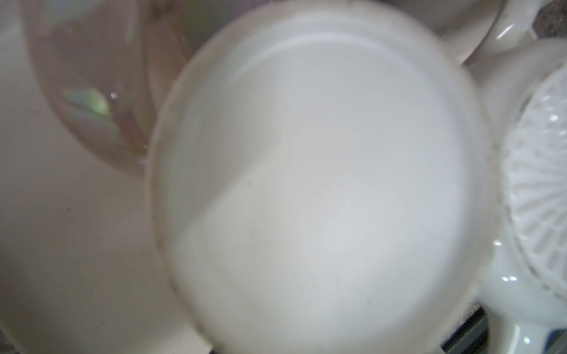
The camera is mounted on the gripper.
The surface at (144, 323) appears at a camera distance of 0.13 m.
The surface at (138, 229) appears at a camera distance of 0.13 m.
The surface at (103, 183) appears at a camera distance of 0.12 m.
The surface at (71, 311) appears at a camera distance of 0.12 m.
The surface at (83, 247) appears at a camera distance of 0.12 m.
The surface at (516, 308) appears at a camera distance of 0.06 m.
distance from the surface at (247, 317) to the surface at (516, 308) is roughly 0.09 m
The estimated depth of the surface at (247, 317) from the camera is 0.03 m.
